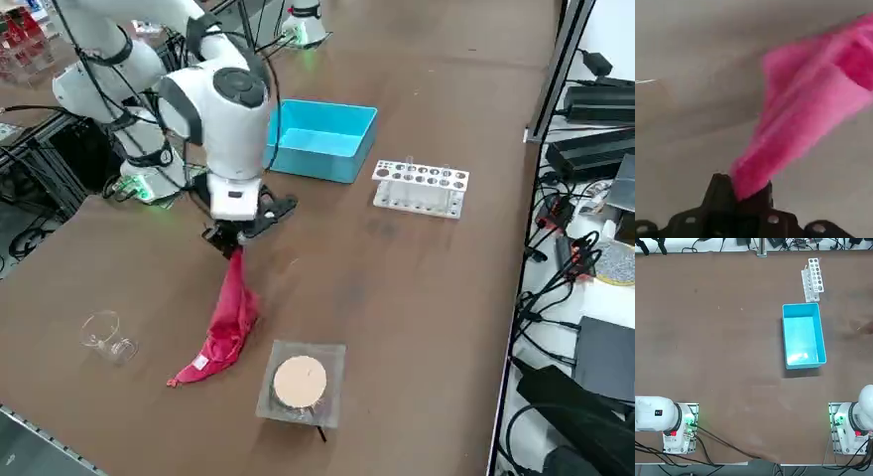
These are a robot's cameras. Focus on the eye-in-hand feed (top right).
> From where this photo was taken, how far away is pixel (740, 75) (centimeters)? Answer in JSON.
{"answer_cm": 28.4}
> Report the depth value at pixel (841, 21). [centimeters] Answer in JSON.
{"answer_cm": 27.0}
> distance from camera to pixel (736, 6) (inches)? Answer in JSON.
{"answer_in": 9.9}
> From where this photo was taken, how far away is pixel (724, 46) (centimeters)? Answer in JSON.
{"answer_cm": 26.7}
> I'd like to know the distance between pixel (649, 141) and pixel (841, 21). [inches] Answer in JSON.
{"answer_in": 9.6}
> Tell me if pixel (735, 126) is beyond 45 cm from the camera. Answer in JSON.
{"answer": false}
